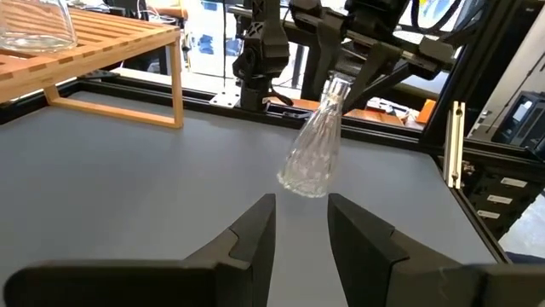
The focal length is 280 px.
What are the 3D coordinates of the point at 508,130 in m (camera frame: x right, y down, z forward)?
(2.402, -0.268, 2.801)

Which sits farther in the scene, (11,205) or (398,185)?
(398,185)

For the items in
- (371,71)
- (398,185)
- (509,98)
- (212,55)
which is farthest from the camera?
(509,98)

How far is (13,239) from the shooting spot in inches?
10.38

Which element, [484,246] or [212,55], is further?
[212,55]

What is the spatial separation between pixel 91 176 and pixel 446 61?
0.433 metres

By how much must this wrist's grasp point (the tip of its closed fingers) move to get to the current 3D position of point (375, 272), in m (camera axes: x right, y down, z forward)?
(0.014, 0.009, -0.044)

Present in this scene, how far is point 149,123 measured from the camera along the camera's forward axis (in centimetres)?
48.9

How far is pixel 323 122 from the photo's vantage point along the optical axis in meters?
0.313

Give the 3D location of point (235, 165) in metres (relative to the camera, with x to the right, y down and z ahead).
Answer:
(-0.060, 0.015, 0.418)

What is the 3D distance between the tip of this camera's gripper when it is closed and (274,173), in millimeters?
306

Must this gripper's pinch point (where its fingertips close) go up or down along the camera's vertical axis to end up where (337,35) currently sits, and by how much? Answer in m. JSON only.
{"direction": "up", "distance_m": 0.150}

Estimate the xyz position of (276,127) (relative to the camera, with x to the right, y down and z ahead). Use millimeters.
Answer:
(3, -56, 545)

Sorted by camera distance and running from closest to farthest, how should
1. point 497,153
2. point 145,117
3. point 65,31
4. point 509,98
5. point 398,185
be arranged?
point 65,31 < point 398,185 < point 145,117 < point 497,153 < point 509,98

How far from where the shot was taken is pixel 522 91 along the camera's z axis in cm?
287.8

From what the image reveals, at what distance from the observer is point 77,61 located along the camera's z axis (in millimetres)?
242

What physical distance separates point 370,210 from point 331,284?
13.8 centimetres

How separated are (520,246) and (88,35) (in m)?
2.209

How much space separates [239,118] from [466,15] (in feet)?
1.387

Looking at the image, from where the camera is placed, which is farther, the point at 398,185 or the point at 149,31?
the point at 398,185

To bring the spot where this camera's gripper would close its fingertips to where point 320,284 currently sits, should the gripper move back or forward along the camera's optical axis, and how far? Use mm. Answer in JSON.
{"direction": "forward", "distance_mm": 160}

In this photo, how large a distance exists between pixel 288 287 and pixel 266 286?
0.202 m

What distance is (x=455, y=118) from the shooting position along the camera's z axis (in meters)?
0.479

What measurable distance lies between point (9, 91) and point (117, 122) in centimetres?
30.4

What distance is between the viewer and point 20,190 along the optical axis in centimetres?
31.6

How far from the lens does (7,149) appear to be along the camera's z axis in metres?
0.374

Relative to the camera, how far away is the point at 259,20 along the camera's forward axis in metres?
0.479
